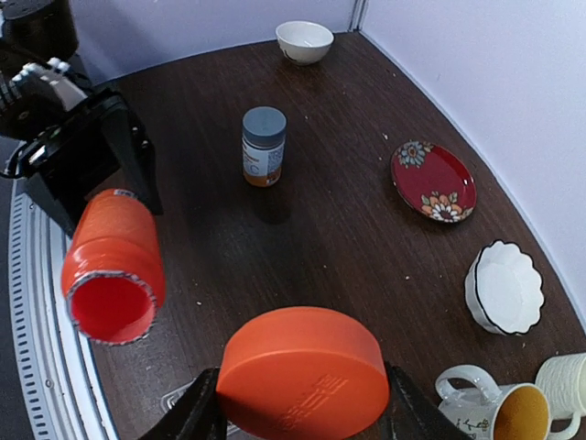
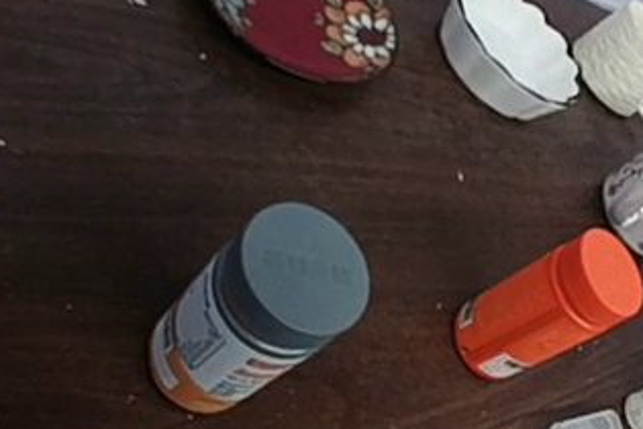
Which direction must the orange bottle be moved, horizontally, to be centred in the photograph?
left
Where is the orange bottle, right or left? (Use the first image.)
left
